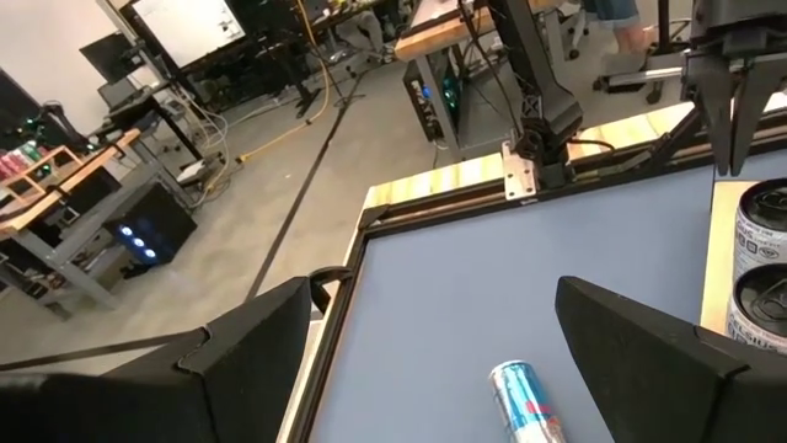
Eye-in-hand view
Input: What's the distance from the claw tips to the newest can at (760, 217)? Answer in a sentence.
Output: Distance from the claw tips to the newest can at (760, 217) is estimated at 12.1 in.
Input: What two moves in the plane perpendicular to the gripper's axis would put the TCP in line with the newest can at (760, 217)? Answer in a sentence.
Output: Aligning the claw with the newest can at (760, 217) in the tool frame takes 9.9 in right and 1.4 in down.
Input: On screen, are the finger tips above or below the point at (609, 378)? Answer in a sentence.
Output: The finger tips appear above the point at (609, 378) in the shot.
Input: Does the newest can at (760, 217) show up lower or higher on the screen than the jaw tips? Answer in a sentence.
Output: In the image, the newest can at (760, 217) appears higher than the jaw tips.
